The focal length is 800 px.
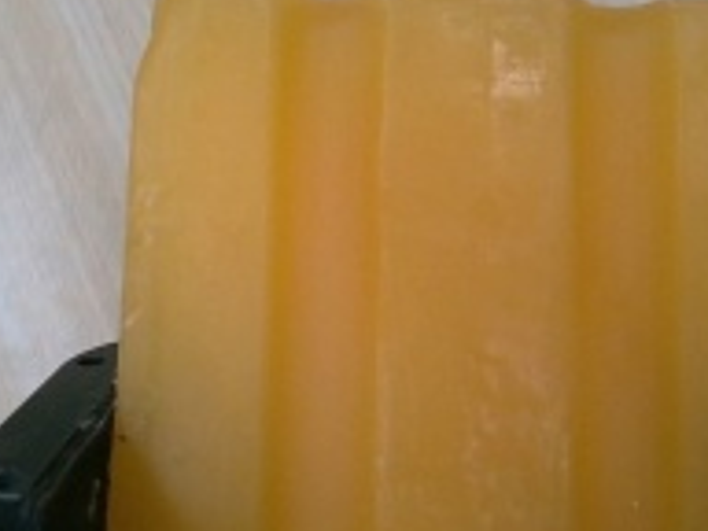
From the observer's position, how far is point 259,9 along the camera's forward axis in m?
0.084

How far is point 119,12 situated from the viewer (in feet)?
0.523

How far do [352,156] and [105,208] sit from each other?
0.084 metres

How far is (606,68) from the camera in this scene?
3.23 inches

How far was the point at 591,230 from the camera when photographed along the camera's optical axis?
0.078 metres

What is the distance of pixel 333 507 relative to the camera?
0.073m

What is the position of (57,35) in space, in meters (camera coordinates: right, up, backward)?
(-0.057, 0.044, -0.158)

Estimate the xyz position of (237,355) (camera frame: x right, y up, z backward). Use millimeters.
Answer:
(-11, -9, -76)

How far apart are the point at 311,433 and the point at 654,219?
0.039 m

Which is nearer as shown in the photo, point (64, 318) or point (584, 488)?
point (584, 488)

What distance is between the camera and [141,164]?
0.081m

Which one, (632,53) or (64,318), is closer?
(632,53)

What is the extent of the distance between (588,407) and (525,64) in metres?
0.034

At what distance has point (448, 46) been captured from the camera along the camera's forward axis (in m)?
0.081

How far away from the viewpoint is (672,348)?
0.076 m

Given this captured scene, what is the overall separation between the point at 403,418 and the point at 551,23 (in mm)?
42

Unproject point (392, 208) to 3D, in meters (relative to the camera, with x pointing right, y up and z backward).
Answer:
(0.004, 0.005, -0.078)

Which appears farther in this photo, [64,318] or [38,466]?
[64,318]

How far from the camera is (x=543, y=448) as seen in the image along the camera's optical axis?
0.242ft

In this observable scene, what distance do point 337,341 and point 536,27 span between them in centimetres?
3.7

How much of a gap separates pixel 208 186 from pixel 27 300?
0.265 ft
